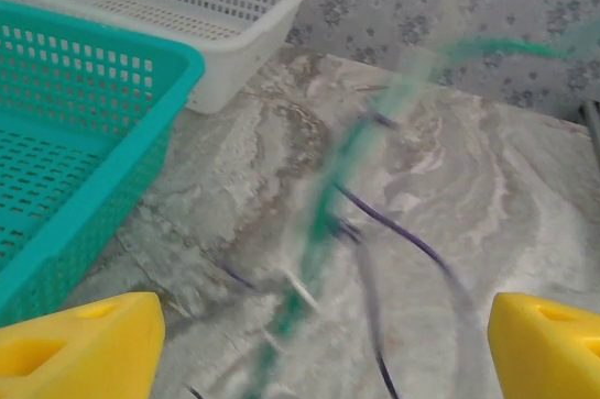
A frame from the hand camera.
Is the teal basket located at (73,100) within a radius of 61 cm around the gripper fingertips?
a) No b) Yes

b

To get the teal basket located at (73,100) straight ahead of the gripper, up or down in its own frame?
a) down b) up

a

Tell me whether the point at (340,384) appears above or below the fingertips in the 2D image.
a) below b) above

a

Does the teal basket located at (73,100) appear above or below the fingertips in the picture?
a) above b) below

a

